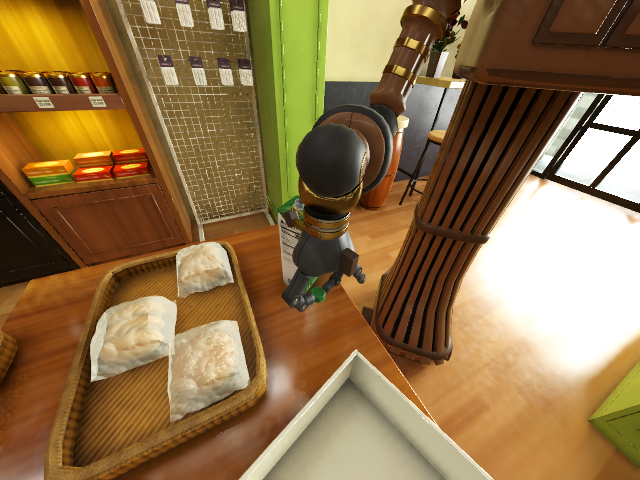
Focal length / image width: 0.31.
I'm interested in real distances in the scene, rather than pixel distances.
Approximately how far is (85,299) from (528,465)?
1.592 meters

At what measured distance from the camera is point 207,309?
0.499 metres

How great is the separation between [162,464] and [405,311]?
888mm

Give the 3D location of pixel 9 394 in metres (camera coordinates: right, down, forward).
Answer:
(-0.509, 0.253, 0.369)

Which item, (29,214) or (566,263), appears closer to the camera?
(29,214)

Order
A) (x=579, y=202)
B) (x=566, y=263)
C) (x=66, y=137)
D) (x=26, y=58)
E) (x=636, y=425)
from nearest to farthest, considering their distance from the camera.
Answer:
(x=636, y=425) → (x=26, y=58) → (x=66, y=137) → (x=566, y=263) → (x=579, y=202)

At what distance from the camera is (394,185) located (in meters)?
2.766

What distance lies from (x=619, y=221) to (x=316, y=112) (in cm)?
335.9

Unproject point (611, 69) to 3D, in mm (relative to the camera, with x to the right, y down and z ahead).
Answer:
(479, -280, 369)

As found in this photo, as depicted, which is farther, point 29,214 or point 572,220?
point 572,220

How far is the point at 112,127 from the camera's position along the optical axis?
140.2cm

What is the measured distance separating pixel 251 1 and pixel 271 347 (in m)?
1.829

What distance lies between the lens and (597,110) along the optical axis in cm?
259.2

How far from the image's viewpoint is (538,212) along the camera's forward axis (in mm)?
2429

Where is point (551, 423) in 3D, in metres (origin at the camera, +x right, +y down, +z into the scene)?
(1.022, 0.810, 0.993)

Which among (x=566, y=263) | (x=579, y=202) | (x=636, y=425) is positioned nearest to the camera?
(x=636, y=425)

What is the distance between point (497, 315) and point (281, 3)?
2110 mm

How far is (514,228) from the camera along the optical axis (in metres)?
2.167

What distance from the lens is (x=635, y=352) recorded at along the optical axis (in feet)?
4.150

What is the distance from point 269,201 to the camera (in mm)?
2166

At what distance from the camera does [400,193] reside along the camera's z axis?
2.610 m

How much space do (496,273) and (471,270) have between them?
0.182 m

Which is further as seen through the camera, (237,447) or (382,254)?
(382,254)
